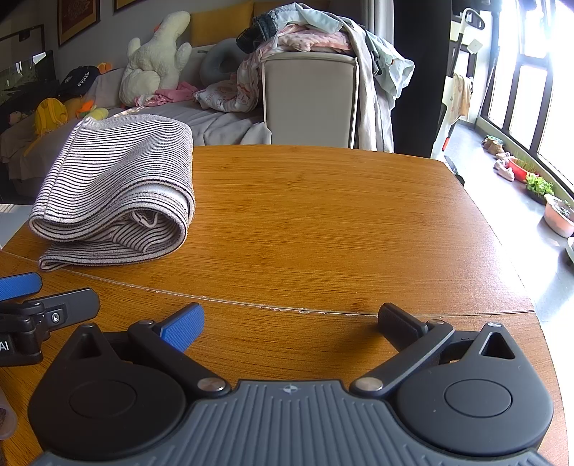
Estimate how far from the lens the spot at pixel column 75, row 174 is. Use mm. about 184 millimeters
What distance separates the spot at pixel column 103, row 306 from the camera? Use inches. about 6.2 inches
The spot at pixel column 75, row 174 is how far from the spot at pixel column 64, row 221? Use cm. about 6.0 centimeters
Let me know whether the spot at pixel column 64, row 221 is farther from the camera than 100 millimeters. yes
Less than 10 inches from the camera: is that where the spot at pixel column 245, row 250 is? yes
